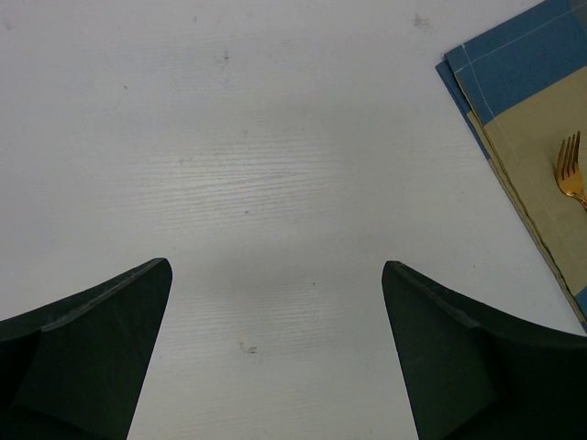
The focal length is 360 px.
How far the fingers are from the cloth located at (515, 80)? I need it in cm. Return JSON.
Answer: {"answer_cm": 34.5}
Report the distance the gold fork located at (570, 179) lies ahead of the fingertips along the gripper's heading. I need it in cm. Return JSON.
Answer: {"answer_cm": 18.1}
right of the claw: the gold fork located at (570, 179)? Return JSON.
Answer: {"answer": true}
